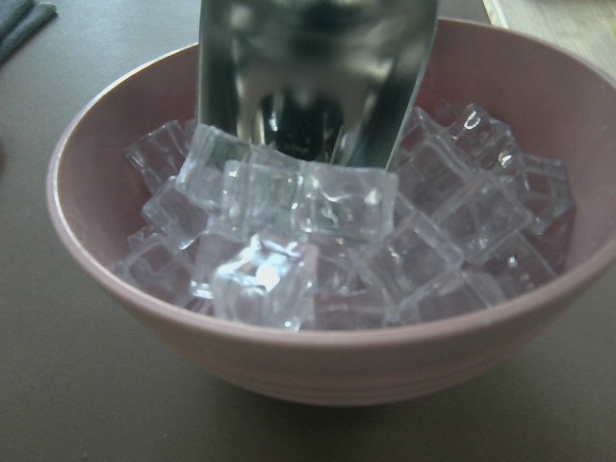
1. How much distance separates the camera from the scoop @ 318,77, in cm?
17.9
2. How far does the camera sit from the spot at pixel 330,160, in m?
0.201
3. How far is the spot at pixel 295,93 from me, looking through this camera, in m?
0.188
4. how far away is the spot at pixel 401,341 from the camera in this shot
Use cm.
10.2
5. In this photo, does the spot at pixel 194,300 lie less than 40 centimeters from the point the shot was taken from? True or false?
True
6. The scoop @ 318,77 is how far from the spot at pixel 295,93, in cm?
1.3
